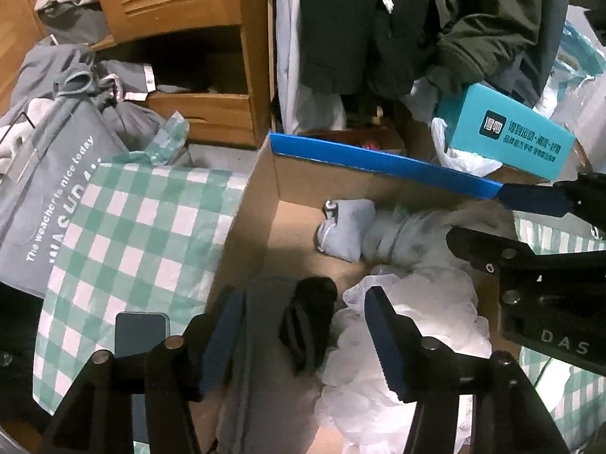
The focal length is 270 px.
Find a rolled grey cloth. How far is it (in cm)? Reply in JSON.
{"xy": [345, 228], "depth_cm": 25.1}
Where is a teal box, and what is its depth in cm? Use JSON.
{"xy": [506, 133], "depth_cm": 37.9}
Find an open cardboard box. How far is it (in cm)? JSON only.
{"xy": [293, 189], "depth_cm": 28.4}
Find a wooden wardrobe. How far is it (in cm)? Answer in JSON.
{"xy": [198, 59], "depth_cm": 81.3}
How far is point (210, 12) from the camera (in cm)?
41.1
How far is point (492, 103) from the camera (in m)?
0.35
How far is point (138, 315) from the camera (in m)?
0.26
